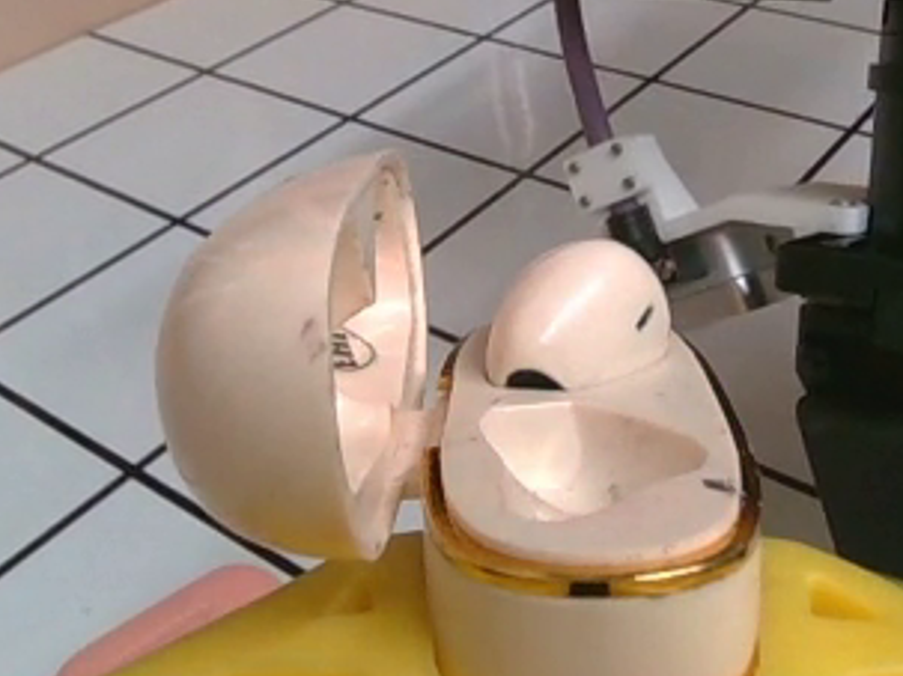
Suppose the robot is aiming for the earbud seen at (585, 314) but is positioned above the lid by mistake. To fix this, should it move right or left?
Answer:
Right
In image pixel coordinates, with x growing rightward, does the lid have a larger x value than the earbud seen at (585, 314)?
Answer:
No
